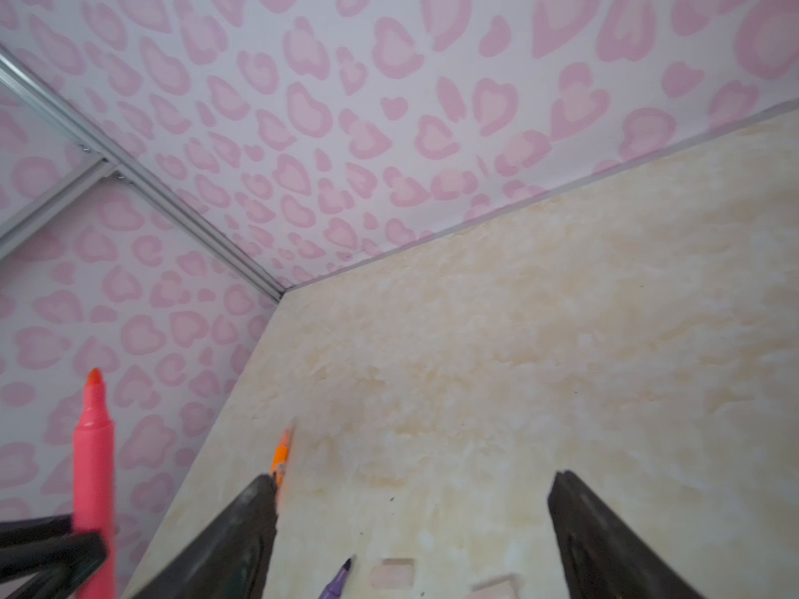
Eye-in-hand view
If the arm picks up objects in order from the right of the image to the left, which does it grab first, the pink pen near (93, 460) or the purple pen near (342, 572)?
the purple pen
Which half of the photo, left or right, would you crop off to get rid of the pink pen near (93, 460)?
left
